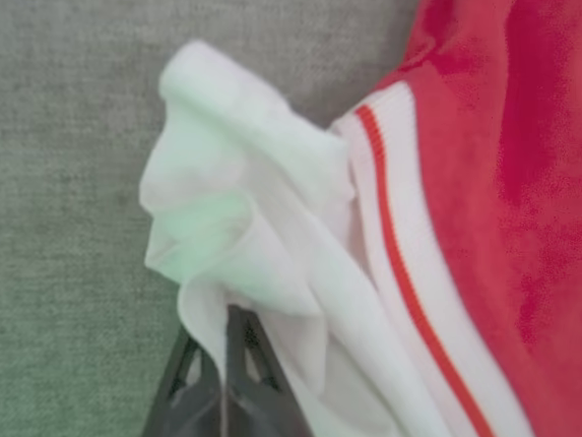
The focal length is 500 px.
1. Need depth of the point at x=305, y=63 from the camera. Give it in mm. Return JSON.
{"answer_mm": 108}
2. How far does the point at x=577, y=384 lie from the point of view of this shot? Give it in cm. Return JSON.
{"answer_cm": 12.1}
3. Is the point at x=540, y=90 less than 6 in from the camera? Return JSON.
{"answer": true}
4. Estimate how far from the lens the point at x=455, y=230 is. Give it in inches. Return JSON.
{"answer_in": 4.2}
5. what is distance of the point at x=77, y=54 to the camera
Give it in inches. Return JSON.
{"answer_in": 3.7}
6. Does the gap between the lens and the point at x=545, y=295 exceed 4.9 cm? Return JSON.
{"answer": true}
